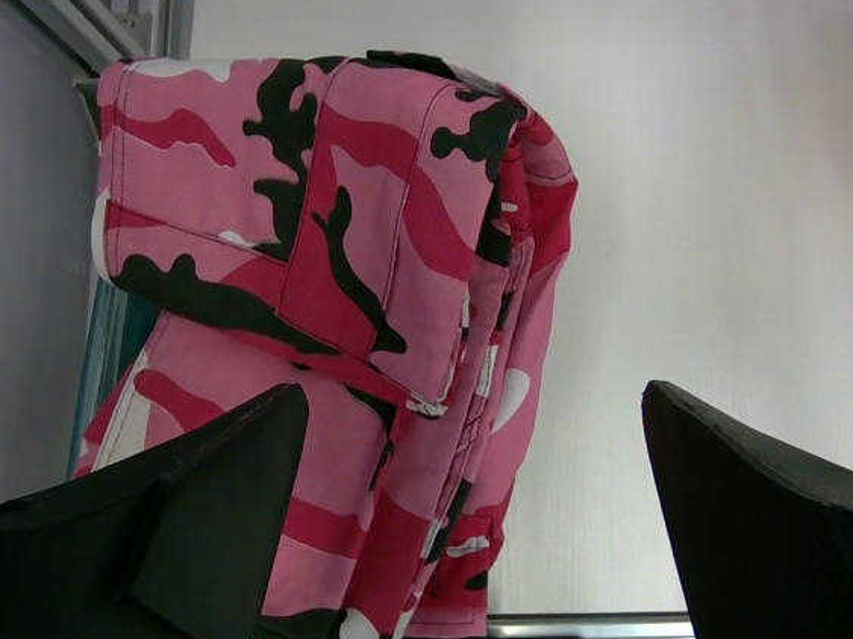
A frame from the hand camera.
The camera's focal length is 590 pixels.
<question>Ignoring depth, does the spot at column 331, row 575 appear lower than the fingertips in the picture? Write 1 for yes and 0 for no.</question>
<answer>1.</answer>
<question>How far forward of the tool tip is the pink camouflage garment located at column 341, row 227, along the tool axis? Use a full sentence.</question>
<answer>Depth-wise, along the approach, the pink camouflage garment located at column 341, row 227 lies in front of the fingers by 6.0 inches.</answer>
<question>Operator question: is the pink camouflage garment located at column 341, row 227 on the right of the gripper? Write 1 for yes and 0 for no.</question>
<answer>0</answer>
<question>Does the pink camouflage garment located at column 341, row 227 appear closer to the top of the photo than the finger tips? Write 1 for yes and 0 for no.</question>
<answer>1.</answer>
